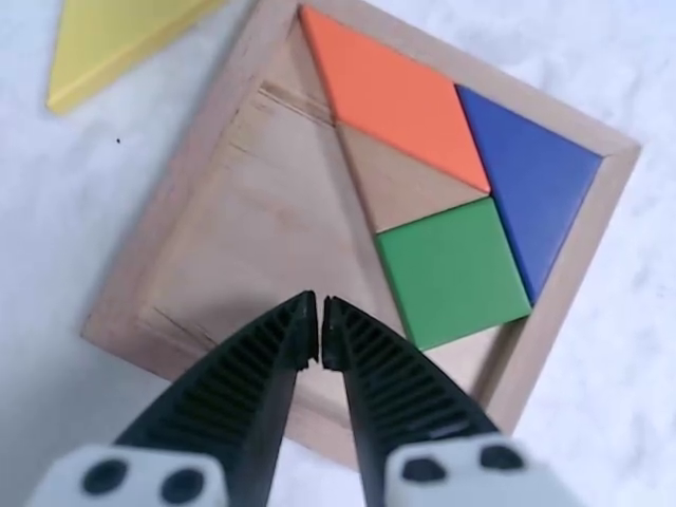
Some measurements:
(1) Camera distance of the square wooden tray located at <174, 238>? Roughly is fine.
Solution: 14 cm
(2) need distance the spot at pixel <370, 305> to the square wooden tray located at <174, 238>
Roughly is fine.
Solution: 6 cm
(3) Camera-to-spot at pixel <145, 266> range? Roughly is fine.
Solution: 14 cm
(4) Please report the distance between the lens and the spot at pixel <36, 204>. Roughly is fine.
Solution: 14 cm
(5) is the spot at pixel <265, 60> closer than 25 cm to the camera
Reply YES or NO.
Solution: YES
(6) How far back from the lens is the spot at pixel <370, 305>? Roughly is fine.
Solution: 14 cm
